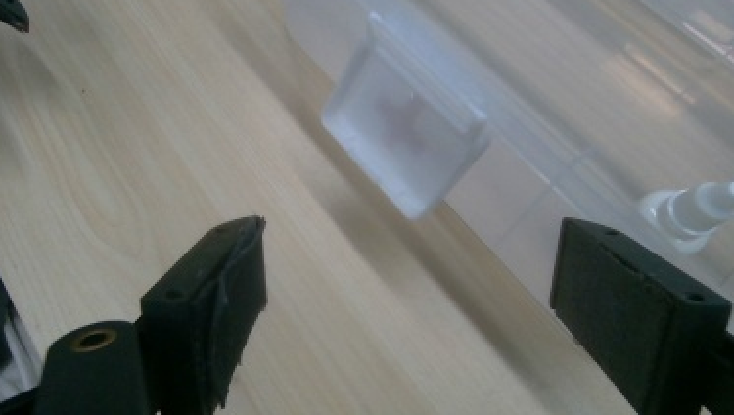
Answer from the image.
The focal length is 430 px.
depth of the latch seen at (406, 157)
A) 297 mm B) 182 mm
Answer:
B) 182 mm
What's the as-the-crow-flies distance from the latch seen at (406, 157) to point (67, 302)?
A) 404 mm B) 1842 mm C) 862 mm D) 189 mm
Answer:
D) 189 mm
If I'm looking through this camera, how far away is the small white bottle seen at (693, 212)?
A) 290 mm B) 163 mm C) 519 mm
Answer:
B) 163 mm
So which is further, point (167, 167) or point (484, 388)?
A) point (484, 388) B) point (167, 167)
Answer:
B) point (167, 167)
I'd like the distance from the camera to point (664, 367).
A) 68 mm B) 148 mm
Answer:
A) 68 mm
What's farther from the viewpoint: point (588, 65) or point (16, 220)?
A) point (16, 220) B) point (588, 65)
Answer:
B) point (588, 65)
